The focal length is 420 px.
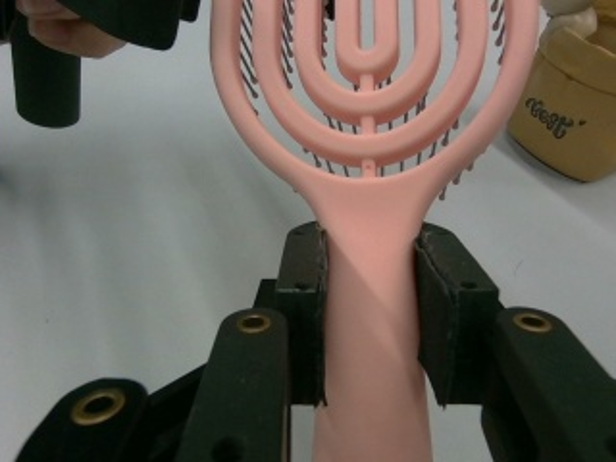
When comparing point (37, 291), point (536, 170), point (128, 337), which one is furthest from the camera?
point (536, 170)

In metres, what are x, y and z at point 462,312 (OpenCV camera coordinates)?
(0.026, 0.014, 0.068)

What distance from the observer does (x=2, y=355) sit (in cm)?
20.5

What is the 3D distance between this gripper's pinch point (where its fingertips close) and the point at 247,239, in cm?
13.5

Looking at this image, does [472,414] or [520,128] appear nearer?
[472,414]

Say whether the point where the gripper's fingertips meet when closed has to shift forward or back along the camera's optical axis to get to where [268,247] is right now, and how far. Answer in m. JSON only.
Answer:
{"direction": "forward", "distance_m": 0.121}

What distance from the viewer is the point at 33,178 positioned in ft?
0.955

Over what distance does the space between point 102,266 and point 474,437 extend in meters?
0.202

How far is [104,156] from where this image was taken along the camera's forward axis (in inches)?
11.80

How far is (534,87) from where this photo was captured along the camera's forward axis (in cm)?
23.6

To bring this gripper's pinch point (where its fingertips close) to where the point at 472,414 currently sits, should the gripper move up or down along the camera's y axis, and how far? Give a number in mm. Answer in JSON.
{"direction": "down", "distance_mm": 68}

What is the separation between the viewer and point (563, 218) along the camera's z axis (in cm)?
22.6

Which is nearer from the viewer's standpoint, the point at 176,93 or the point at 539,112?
the point at 539,112

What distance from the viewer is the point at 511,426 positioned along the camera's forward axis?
63 millimetres

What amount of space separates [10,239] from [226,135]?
14.6 centimetres

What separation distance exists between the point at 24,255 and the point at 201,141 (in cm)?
12.8

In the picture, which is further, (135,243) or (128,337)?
(135,243)

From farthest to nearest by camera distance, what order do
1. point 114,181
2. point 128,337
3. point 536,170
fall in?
point 114,181 → point 536,170 → point 128,337

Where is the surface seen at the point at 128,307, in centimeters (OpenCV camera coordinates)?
(-9.1, 3.8, 21.6)

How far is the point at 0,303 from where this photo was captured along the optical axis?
0.736 feet

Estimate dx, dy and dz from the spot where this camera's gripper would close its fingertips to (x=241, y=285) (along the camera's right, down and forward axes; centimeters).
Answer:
(-4.9, 2.2, 10.6)

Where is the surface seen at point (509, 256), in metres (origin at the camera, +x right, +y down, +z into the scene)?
(0.105, 0.014, 0.212)

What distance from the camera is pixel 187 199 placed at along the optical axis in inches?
10.41

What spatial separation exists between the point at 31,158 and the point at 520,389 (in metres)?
0.343

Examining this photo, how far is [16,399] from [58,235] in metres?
0.097

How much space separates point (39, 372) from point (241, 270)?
102 mm

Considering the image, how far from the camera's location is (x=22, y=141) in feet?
1.051
